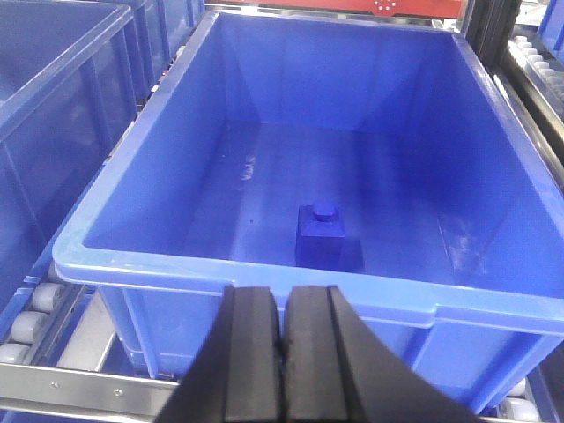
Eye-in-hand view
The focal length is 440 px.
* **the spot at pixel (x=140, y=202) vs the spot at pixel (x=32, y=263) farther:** The spot at pixel (x=32, y=263)
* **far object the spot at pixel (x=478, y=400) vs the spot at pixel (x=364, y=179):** The spot at pixel (x=364, y=179)
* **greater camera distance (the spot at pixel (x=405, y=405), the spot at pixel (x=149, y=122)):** The spot at pixel (x=149, y=122)
